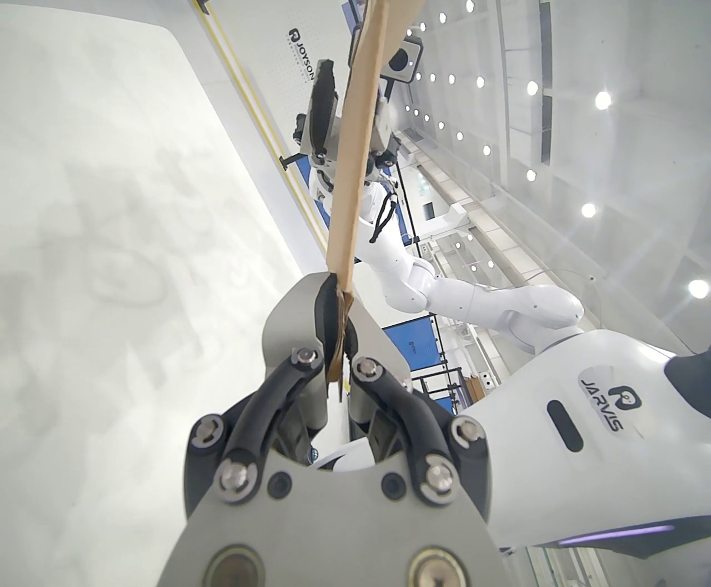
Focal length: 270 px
Operator: Camera distance of the carton near (353, 155)? [millimetres]
Robot: In this image, the depth of the carton near (353, 155) is roughly 123 mm.
Operator: Taking 8000 mm as the threshold, is pixel (564, 98) beyond it from the camera?
Robot: No
Operator: Let me know the depth of pixel (84, 327). [millimetres]
Robot: Relative to the camera, pixel (84, 327) sits at a depth of 194 mm.
Operator: How far does pixel (206, 243) lie from the point of view of this shot? [millimetres]
Robot: The scene depth at pixel (206, 243) is 373 mm.
Operator: How far is pixel (562, 109) from where the picture was taken? [millimetres]
Robot: Along the camera's viewing axis, pixel (562, 109) is 3575 mm out.
Operator: Depth of pixel (318, 9) from the viewer? [millimetres]
Robot: Seen from the camera, pixel (318, 9) lies at a depth of 2015 mm.
Operator: Of pixel (321, 355) and pixel (228, 100), which one is farther from the camera?
Robot: Measured from the camera, the farther of pixel (228, 100) and pixel (321, 355) is pixel (228, 100).
Operator: Tell me how far it is between pixel (228, 100) and pixel (562, 109). [millimetres]
Robot: Between pixel (228, 100) and pixel (562, 109), the distance is 4559 mm.
